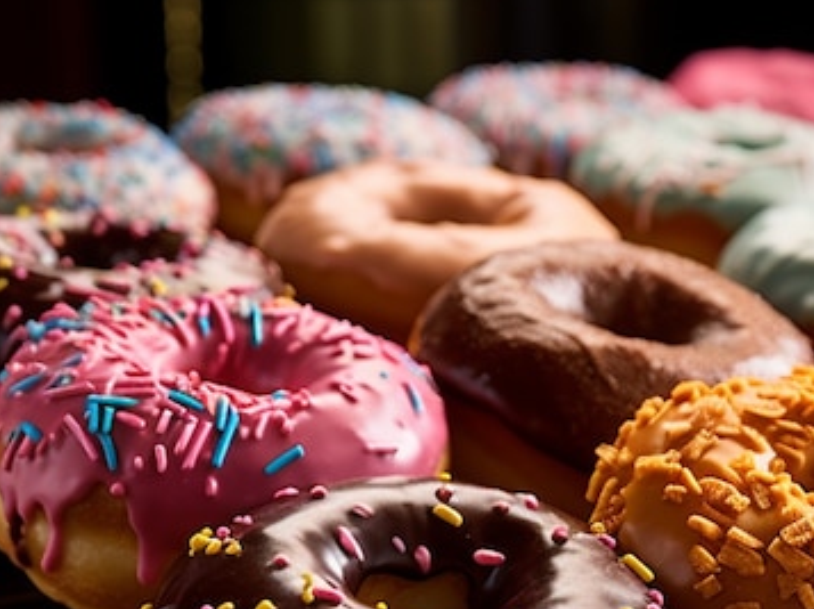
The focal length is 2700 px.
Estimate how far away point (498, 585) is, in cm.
48.8
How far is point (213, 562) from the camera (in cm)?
46.8
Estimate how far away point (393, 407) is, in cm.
53.8
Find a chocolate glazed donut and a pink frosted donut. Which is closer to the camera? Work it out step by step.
Chocolate glazed donut: at (591, 338), depth: about 56.3 cm
Pink frosted donut: at (183, 432), depth: about 51.2 cm
Depths: 51.2 < 56.3
Closer to the camera: pink frosted donut
